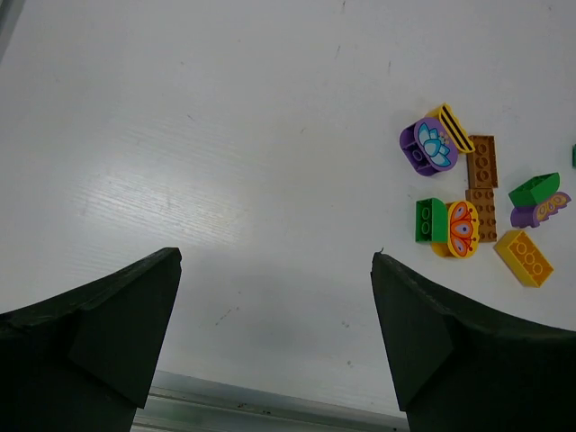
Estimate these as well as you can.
Question: Say whether the yellow lego at x=515, y=247 is less than 21 inches from the pincer tips. (Y/N)
Answer: Y

Question: Would a 3.9 inches advance of the TCP along its approach vector fall short of the green lego at x=430, y=211? (Y/N)
Answer: Y

Question: The gripper needs to line up with the green lego at x=430, y=211; what side-to-side move does that take, in inches?
Answer: The left/right gap between the gripper fingers and the green lego at x=430, y=211 measures 6.2 inches to the right.

